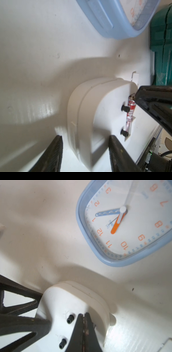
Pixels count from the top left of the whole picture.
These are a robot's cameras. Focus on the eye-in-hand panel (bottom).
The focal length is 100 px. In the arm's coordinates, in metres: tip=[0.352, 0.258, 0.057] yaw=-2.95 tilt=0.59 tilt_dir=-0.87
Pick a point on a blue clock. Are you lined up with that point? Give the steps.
Blue clock: at (135, 221)
Going straight down, the gripper lands at: (92, 304)
Gap right in the image ≈ 0.050 m
Gap up in the image ≈ 0.089 m
Image right, in the arm's axes = (cos(yaw), sin(yaw)) = (cos(-2.95), sin(-2.95)) = (-0.982, -0.190)
Image up, in the arm's axes = (-sin(yaw), cos(yaw)) = (0.190, -0.982)
Move = gap right × image right + gap up × image up = 0.050 × (-0.982, -0.190) + 0.089 × (0.190, -0.982) = (-0.032, -0.097) m
New position = tip + move = (0.352, 0.258) + (-0.032, -0.097) = (0.320, 0.161) m
Distance to move = √((-0.032)² + (-0.097)²) = 0.102 m
Lined up (within 0.02 m)? 0.102 ≥ 0.02, so no
